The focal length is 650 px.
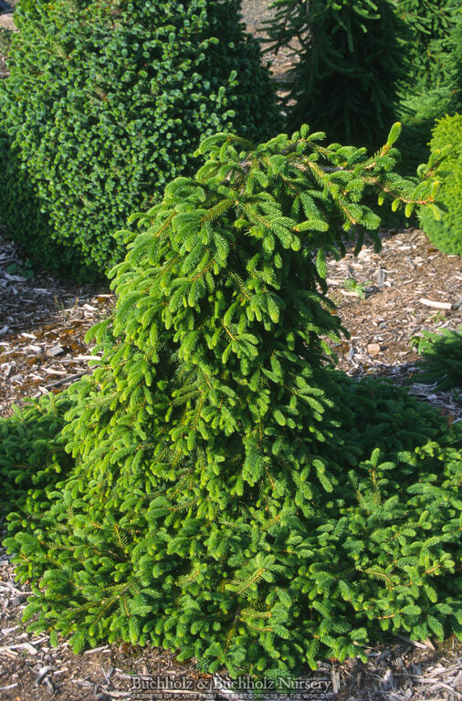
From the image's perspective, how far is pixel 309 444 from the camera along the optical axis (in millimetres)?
3309

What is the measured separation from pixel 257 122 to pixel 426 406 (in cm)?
286

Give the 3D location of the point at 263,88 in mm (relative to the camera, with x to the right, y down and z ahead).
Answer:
(272, -2191, 5434)

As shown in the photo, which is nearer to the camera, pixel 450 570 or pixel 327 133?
pixel 450 570

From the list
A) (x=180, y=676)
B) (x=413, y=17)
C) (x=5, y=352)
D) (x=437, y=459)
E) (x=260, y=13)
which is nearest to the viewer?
(x=180, y=676)

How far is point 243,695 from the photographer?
2703mm

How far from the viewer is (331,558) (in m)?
2.96

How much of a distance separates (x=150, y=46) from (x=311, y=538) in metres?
3.68

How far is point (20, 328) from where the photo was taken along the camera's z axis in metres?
5.38

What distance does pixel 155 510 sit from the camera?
308 cm

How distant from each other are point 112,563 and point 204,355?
108cm

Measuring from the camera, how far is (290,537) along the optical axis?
9.73 feet

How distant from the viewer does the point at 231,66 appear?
5.08m

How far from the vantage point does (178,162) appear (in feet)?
16.5

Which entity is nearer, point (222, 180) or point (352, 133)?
point (222, 180)

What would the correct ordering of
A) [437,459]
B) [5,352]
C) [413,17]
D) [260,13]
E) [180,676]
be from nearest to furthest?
[180,676] → [437,459] → [5,352] → [413,17] → [260,13]

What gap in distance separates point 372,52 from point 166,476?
533 cm

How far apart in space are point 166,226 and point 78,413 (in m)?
1.17

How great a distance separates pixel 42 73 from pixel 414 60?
562 centimetres

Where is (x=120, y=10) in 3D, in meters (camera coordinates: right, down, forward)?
(-0.83, -2.54, 4.84)

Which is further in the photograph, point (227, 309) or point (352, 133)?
point (352, 133)

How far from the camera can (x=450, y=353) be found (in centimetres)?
459

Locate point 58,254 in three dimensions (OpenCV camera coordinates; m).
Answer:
(-1.50, -0.84, 5.64)
